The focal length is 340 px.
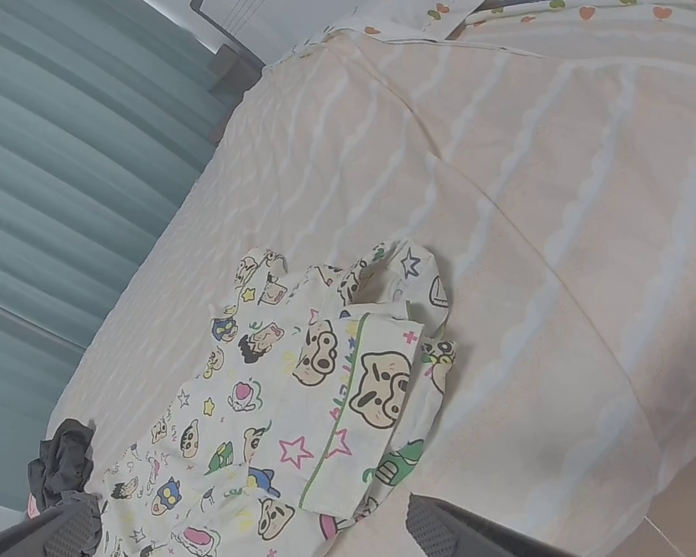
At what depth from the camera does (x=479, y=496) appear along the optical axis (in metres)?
0.179

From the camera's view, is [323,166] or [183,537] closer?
[183,537]

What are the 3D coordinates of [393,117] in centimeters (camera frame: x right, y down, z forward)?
(6.3, -19.9, 42.4)

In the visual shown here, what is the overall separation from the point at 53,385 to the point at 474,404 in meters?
2.148

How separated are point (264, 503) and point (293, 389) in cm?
10.2

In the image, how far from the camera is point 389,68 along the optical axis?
45.4cm

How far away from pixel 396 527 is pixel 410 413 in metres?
0.076

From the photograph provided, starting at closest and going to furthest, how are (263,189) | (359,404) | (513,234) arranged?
(359,404), (513,234), (263,189)

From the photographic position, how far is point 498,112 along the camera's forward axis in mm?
343

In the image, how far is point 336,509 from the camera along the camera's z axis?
20.0 centimetres

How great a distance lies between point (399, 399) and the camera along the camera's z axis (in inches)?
8.64

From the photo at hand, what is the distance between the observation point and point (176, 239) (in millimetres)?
1014

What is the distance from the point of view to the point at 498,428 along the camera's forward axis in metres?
0.198

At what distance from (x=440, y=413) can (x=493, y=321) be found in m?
0.074

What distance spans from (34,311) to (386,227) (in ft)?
6.066

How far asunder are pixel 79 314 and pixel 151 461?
1516mm

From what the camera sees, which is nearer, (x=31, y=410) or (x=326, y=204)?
(x=326, y=204)

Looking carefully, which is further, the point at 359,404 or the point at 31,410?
the point at 31,410

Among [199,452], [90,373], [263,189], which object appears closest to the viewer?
[199,452]

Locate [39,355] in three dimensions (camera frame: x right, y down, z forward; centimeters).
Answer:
(-164.7, 37.2, 129.0)

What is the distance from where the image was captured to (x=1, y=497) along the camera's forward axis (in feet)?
3.939

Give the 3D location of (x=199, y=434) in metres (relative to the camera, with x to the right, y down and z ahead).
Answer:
(-0.183, 0.198, 0.371)

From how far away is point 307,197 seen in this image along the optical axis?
497 mm
